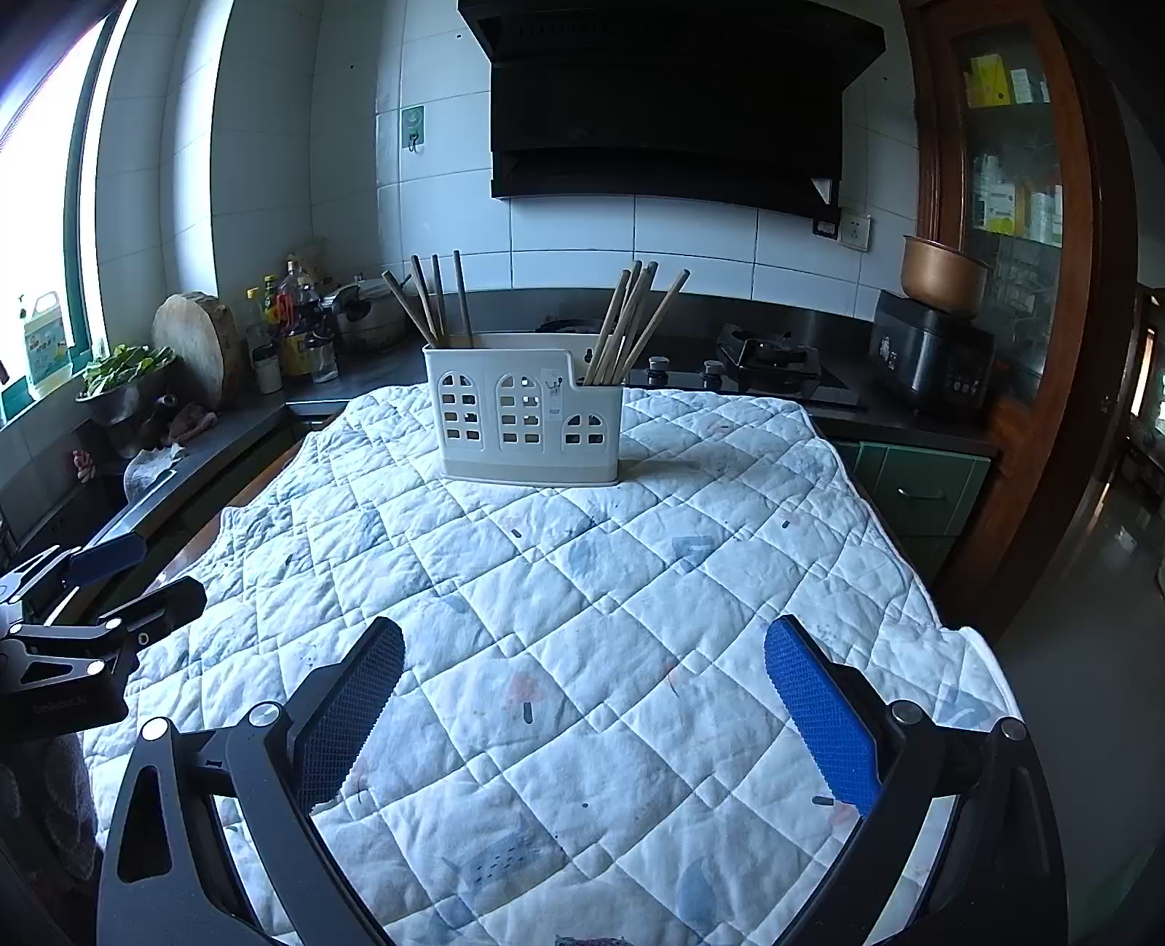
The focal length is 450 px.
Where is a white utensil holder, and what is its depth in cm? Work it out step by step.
Location: (515, 412)
Edges: (433, 409), (620, 409)
Span in the image = 620 - 433 = 187 px
True span ≈ 18.5 cm
Distance = focal length · true span / span in the image = 450 · 18.5 / 187 = 44.5 cm
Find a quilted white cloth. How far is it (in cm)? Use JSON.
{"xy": [584, 757], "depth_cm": 21.8}
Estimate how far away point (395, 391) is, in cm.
70.2
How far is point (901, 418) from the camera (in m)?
0.72
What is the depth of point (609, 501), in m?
0.43
